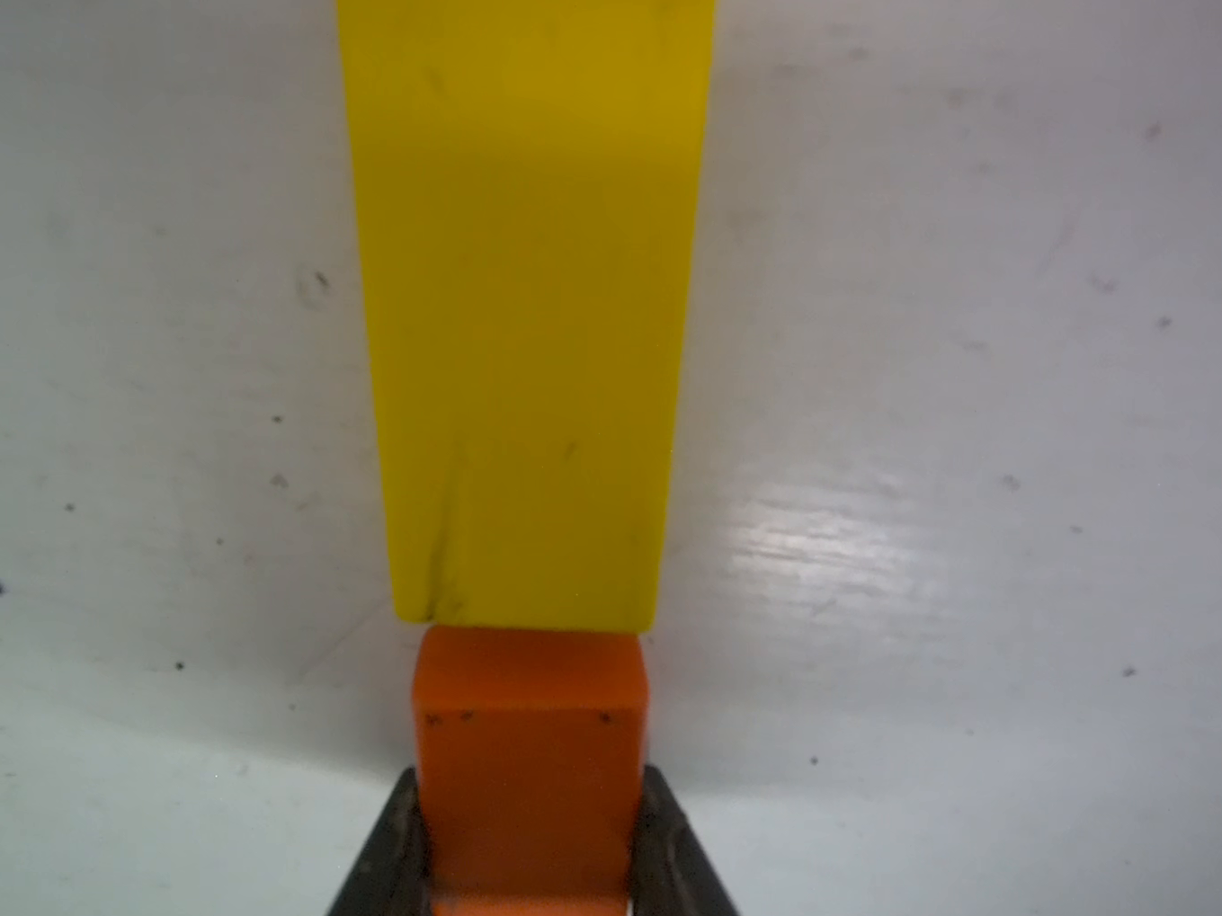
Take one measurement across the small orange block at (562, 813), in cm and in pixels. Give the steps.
Physical size ≈ 2.9 cm
Opposite edges: (423, 813), (637, 813)
Apparent size = 637 - 423 = 214 px
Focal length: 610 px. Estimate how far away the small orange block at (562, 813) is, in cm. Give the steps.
Distance from the camera = focal length · physical size / apparent size = 610 · 2.9 / 214 = 8.3 cm
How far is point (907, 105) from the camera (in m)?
0.059
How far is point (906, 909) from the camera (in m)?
0.103
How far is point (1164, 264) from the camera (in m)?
0.063
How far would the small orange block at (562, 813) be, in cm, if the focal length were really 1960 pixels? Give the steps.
Distance from the camera = focal length · physical size / apparent size = 1960 · 2.9 / 214 = 26.6 cm
